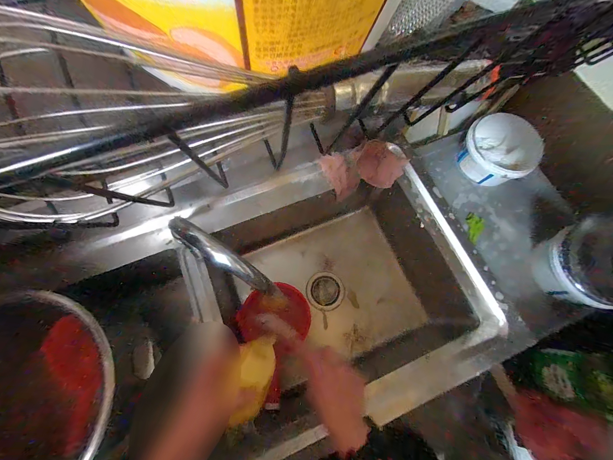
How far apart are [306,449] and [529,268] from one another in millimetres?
748

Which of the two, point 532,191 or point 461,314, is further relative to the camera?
point 532,191

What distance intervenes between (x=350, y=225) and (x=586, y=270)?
0.555 metres

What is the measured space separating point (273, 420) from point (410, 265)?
47.4 centimetres

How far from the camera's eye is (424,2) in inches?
7.11

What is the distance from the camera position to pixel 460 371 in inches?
20.33

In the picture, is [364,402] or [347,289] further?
[347,289]

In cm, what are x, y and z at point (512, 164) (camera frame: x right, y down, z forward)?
(64.5, -20.4, 81.8)

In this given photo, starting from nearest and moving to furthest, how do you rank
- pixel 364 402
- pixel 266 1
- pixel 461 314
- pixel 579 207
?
pixel 266 1
pixel 364 402
pixel 461 314
pixel 579 207

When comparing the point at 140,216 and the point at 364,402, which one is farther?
the point at 140,216

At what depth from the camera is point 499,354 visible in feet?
1.737

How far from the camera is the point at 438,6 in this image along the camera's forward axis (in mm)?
180

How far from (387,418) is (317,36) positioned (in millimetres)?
577

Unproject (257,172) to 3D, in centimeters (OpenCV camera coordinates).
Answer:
(-11.4, -13.4, 61.0)

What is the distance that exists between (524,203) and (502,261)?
199 millimetres

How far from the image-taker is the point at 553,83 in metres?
0.703

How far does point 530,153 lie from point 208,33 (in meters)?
0.985

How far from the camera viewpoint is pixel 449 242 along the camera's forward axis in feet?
1.953

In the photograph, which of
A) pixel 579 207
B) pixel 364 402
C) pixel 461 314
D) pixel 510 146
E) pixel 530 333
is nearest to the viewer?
pixel 364 402

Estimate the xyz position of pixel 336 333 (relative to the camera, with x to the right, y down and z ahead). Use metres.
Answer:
(0.086, 0.294, 0.743)

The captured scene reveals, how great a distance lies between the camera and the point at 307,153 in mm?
640

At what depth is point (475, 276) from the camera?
1.878 feet

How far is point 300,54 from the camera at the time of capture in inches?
5.01
